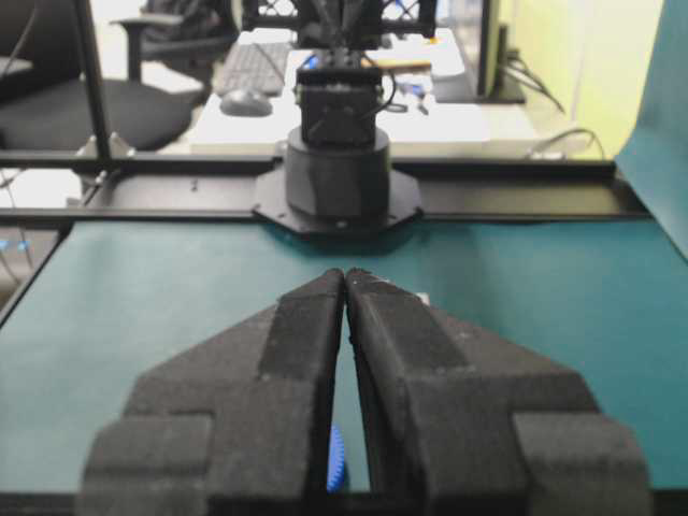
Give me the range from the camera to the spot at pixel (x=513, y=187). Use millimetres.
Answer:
884 mm.
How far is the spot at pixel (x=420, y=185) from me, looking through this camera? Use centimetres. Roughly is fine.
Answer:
89 cm.
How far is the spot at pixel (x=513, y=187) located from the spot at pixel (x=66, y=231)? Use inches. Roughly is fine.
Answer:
21 in.
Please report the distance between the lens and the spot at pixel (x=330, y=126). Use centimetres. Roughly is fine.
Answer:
71 cm.
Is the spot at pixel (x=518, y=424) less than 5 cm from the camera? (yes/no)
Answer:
No.
